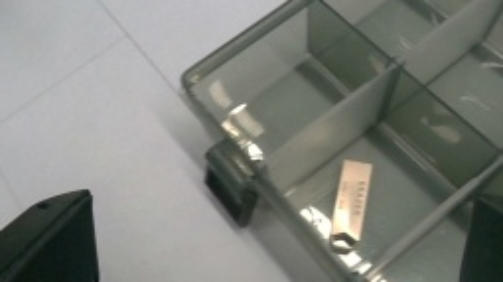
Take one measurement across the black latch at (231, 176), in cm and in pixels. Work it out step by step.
True size: about 2.7 cm
Edges: (209, 148), (254, 206)
Size in the image = sqrt((254 - 209)^2 + (206 - 148)^2) = 73 px
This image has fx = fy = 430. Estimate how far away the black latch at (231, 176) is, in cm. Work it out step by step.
Distance from the camera = focal length * true size / size in the image = 430 * 2.7 / 73 = 15.9 cm
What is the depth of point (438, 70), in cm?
18.9
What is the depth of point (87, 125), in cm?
21.1
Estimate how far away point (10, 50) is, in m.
0.235
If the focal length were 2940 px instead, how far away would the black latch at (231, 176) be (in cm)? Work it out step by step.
Distance from the camera = focal length * true size / size in the image = 2940 * 2.7 / 73 = 108.7 cm
